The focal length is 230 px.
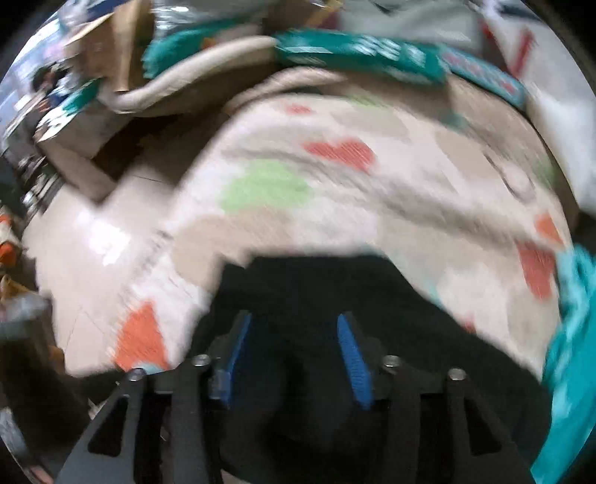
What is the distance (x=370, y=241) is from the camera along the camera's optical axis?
210mm

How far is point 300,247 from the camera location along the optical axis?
209mm

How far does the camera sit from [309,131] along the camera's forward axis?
277 mm

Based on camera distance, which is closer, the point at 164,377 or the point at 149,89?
the point at 164,377

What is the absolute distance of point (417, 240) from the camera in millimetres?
205

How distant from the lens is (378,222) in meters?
0.22

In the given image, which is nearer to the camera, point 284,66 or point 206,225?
point 206,225

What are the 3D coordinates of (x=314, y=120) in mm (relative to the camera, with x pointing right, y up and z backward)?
(29, 197, -289)

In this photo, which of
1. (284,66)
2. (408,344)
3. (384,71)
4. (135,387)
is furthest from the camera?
(284,66)

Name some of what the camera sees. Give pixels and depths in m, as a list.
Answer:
- dark cloth [335,298]: 0.178 m

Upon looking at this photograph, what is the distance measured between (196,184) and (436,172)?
304mm

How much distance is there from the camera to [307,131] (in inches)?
10.85

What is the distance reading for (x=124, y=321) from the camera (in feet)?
0.63

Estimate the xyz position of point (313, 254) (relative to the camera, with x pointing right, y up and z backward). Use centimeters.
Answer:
(1.7, 0.1, -20.4)

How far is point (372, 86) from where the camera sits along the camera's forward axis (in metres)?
0.32

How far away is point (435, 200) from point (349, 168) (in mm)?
99

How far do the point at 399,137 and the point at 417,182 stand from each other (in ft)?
0.34

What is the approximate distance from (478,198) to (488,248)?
0.07m
